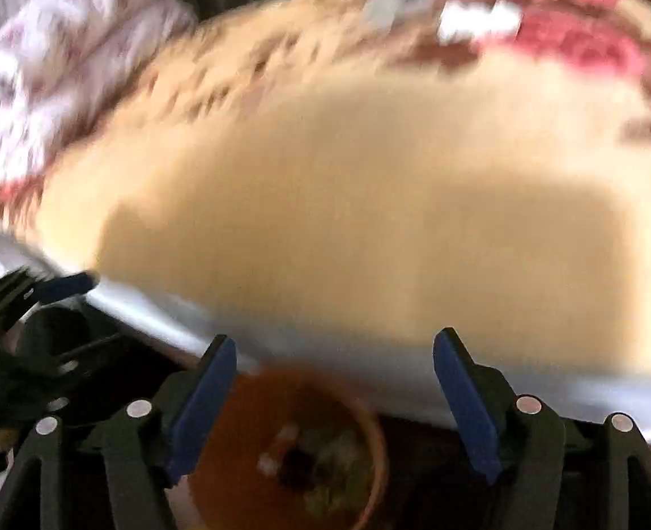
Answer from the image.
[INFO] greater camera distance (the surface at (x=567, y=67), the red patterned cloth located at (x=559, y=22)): the red patterned cloth located at (x=559, y=22)
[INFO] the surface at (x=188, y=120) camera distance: 332 mm
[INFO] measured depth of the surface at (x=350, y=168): 190 mm
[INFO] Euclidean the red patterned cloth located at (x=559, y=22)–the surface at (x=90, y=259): 577 mm
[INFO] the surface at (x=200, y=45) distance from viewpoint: 536 mm
